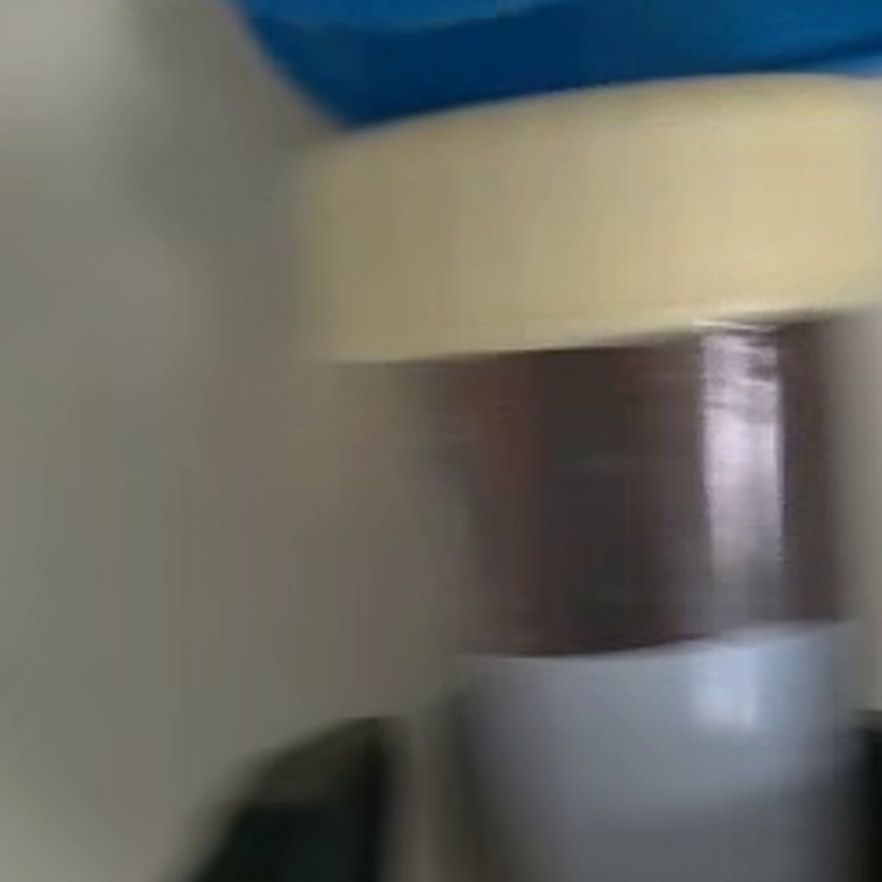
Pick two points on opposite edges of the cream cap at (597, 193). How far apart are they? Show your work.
Actual size ≈ 1.3 cm
Edges: (585, 91), (615, 337)
Size in pixels = √((615 - 585)² + (337 - 91)²) = 248 px
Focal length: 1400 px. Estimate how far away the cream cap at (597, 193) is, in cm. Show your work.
Depth = focal length × actual size / size in pixels = 1400 × 1.3 / 248 = 7.3 cm
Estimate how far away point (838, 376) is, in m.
0.087
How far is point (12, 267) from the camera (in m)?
0.099
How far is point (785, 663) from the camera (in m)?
0.084
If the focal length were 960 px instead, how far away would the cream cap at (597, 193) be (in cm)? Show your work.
Depth = focal length × actual size / size in pixels = 960 × 1.3 / 248 = 5.0 cm
